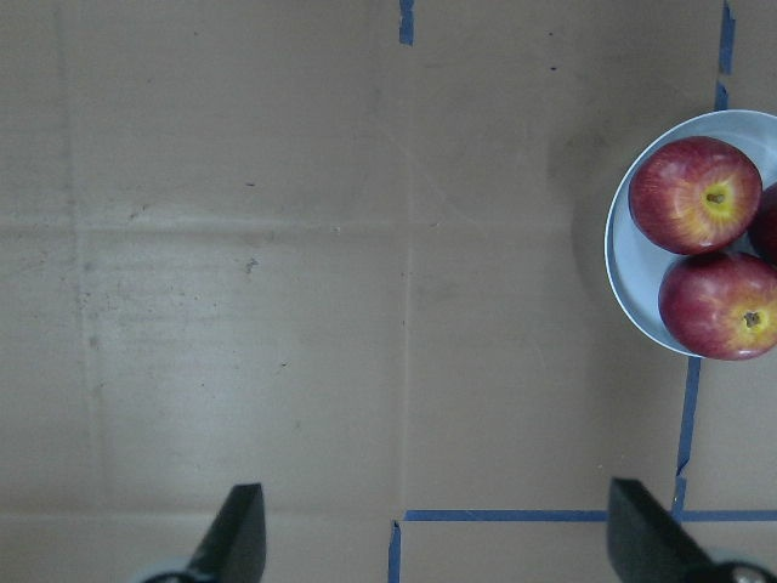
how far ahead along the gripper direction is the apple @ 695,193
21.1 cm ahead.

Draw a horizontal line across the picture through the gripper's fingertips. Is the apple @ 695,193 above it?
Yes.

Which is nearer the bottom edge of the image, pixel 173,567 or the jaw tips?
Pixel 173,567 is closer to the bottom edge than the jaw tips.

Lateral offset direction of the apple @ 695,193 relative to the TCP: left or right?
Right, judging by the image.

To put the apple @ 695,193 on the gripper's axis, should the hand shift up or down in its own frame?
It's up in the gripper's frame.

